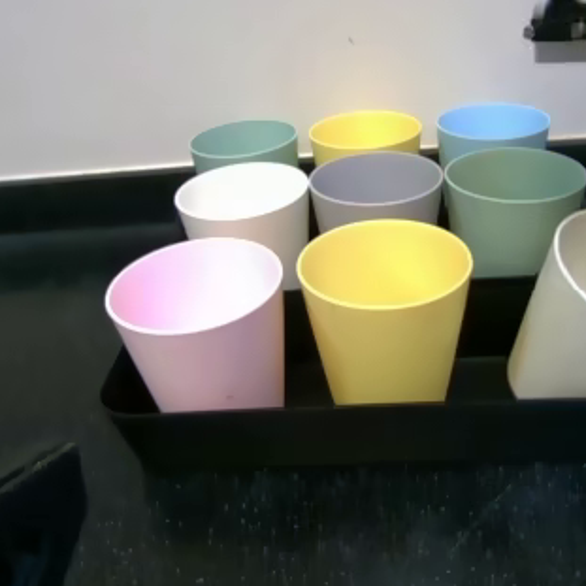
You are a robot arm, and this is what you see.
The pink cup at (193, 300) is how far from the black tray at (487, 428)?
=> 14.5 cm
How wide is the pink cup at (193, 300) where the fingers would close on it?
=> 6.6 cm
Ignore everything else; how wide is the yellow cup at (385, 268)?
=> 6.2 cm
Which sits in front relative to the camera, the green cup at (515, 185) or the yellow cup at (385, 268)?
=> the yellow cup
